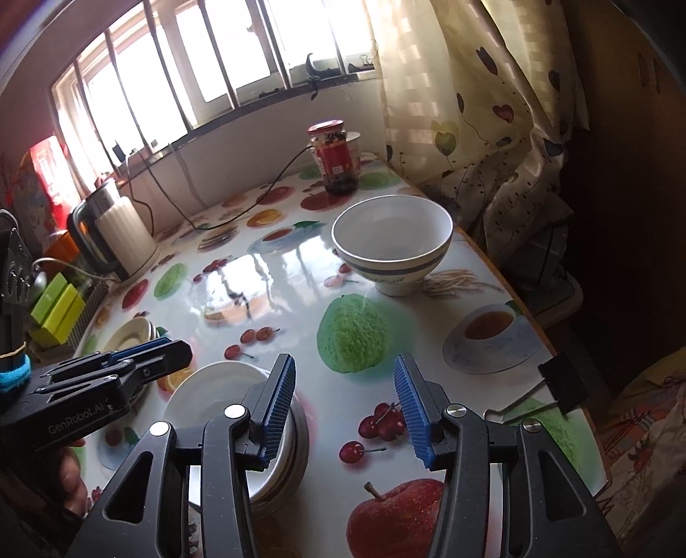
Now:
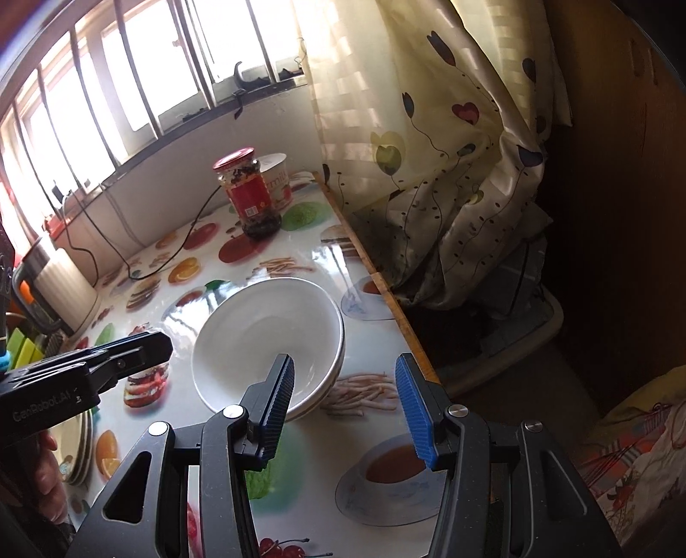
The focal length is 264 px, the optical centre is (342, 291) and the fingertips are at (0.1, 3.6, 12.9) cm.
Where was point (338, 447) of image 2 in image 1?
[440, 316]
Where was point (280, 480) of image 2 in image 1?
[393, 346]
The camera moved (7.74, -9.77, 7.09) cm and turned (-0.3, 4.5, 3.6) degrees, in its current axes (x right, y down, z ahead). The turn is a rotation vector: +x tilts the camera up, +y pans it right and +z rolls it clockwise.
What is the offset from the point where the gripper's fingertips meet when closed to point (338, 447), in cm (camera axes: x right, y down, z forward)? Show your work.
Match in image 1: (440, 316)
Lens distortion: too large to triangulate
Depth by eye ≈ 17.0 cm
Right of the camera ≈ -0.3 cm
Down from the camera ≈ 11.5 cm
Offset = (right, down, depth) − fingertips = (-0.3, 11.5, 17.0) − (0.1, 3.6, 12.9) = (-0.4, 7.9, 4.1) cm
Would closing now pinch that exact spot? no
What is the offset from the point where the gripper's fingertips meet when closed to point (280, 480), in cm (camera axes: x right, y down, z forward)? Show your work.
Match in image 1: (393, 346)
Lens distortion: too large to triangulate
Depth by eye ≈ 15.8 cm
Right of the camera ≈ -4.7 cm
Down from the camera ≈ 14.3 cm
Offset = (right, down, depth) − fingertips = (-4.7, 14.3, 15.8) − (0.1, 3.6, 12.9) = (-4.8, 10.7, 2.9) cm
Would closing now pinch that exact spot? no
